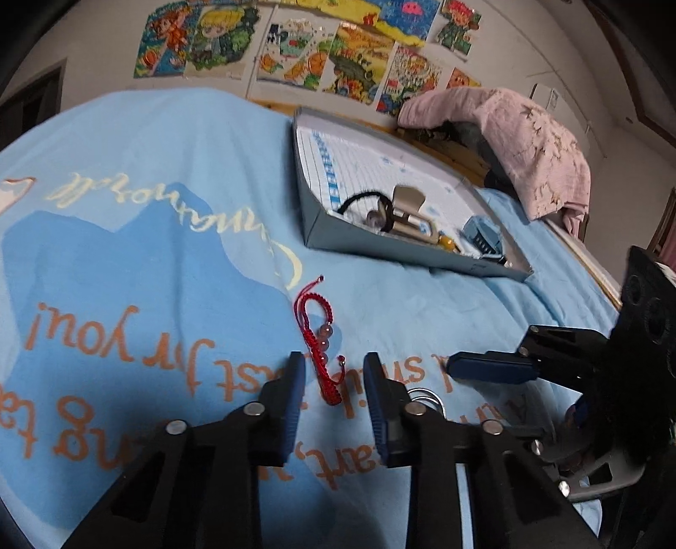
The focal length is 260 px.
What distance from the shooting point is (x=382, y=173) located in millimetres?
305

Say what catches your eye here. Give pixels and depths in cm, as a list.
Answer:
- grey tray [380, 249]: 19.4 cm
- pink blanket [516, 139]: 45.1 cm

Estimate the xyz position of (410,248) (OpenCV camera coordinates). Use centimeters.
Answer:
(6.0, -3.7, 19.8)

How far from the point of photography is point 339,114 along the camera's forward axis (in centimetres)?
91.3

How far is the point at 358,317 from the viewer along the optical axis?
0.156 m

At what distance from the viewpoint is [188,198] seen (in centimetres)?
13.4

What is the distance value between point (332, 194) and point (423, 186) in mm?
196

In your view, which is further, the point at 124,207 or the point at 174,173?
the point at 174,173

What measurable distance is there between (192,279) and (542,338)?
0.206 m

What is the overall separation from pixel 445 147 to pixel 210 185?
0.952 metres

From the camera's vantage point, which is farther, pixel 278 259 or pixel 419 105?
pixel 419 105

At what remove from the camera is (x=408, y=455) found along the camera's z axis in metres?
0.062

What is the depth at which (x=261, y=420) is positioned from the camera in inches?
2.77

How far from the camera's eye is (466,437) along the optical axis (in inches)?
2.37

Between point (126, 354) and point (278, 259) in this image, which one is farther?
point (278, 259)

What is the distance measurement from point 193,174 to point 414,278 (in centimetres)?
18.6

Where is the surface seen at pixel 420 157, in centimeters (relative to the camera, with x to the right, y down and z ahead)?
(14.7, -23.3, 38.3)

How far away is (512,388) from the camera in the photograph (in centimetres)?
14.4
